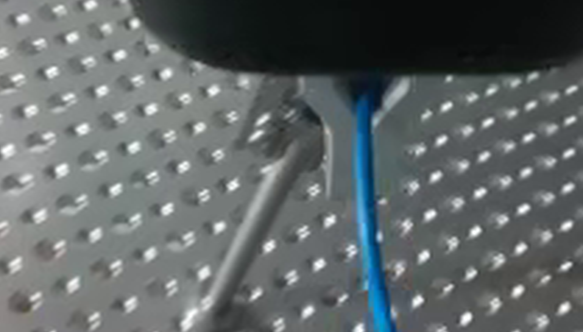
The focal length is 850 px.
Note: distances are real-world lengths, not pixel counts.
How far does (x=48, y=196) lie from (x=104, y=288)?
40mm

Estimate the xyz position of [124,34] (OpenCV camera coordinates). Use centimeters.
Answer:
(-6.9, -5.4, 34.9)

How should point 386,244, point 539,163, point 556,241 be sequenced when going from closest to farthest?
1. point 386,244
2. point 556,241
3. point 539,163

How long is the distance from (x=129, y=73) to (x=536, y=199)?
0.599ft

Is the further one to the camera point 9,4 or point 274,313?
point 9,4

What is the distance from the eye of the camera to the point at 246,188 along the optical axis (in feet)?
1.075

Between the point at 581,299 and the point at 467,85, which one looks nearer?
the point at 581,299

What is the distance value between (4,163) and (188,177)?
0.217 feet

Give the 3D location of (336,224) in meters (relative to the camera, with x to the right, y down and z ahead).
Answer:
(0.017, 0.023, 0.329)

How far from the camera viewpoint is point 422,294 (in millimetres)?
324

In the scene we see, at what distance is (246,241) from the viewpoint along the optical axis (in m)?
0.248

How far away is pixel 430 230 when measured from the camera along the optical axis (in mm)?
340

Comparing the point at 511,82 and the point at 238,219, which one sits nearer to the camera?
the point at 238,219

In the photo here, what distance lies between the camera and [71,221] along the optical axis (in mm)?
300

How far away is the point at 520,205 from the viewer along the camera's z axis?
0.361 m

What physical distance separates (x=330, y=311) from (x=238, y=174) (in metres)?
0.064

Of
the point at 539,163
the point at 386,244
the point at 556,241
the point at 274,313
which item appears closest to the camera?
the point at 274,313

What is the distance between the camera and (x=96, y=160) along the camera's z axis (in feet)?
1.033

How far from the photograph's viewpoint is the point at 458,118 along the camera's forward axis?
0.377 metres

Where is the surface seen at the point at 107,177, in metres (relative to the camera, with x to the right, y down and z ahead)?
(-0.068, 0.004, 0.313)

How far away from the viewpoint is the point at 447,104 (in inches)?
14.94

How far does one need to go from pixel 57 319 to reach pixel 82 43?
0.117 m
